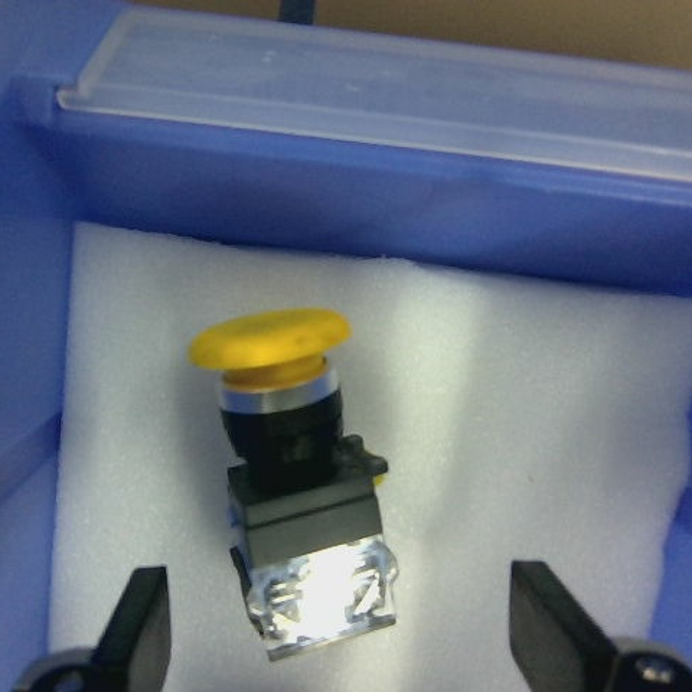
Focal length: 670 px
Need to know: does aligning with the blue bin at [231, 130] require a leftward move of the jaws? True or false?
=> true
